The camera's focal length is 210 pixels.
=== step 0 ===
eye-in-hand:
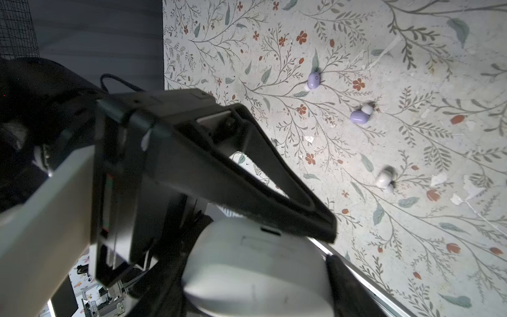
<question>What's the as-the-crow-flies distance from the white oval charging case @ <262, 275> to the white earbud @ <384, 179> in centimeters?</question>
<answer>23.4 cm</answer>
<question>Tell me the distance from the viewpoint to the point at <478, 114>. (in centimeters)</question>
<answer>18.9 cm</answer>
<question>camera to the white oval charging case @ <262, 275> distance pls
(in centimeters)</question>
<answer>7.2 cm</answer>
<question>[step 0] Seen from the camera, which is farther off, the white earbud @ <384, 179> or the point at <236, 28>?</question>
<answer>the point at <236, 28></answer>
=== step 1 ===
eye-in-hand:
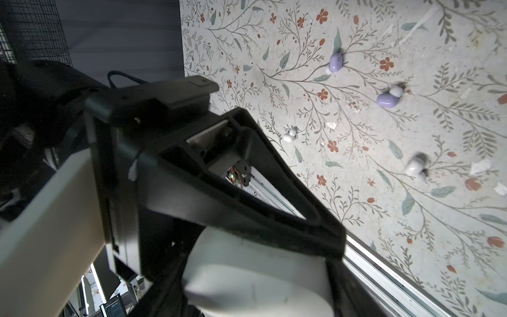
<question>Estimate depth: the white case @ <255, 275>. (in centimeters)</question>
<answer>7.2 cm</answer>
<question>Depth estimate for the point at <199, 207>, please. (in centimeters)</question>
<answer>7.5 cm</answer>
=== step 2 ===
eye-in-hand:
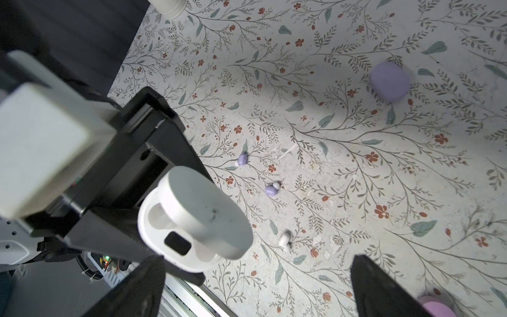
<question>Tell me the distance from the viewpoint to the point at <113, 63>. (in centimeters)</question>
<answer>65.2 cm</answer>
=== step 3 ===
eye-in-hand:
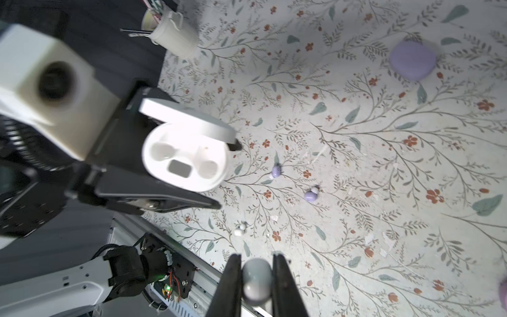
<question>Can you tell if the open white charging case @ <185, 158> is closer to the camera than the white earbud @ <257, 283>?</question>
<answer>no</answer>
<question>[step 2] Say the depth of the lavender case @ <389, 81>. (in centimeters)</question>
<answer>30.2 cm</answer>
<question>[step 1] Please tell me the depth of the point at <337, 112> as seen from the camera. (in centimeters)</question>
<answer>29.4 cm</answer>
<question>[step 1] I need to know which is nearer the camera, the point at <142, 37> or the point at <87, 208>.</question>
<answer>the point at <87, 208></answer>
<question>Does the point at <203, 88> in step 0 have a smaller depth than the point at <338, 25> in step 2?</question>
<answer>no</answer>
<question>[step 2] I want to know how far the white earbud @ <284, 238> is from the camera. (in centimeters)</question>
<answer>34.1 cm</answer>
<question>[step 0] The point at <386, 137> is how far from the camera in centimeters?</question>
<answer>24.8 cm</answer>
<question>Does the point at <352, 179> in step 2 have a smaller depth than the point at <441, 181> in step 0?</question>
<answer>no</answer>
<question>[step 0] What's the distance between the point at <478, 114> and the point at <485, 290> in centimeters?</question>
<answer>17.1 cm</answer>
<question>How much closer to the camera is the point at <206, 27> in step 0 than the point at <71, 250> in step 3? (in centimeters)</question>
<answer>21.2 cm</answer>
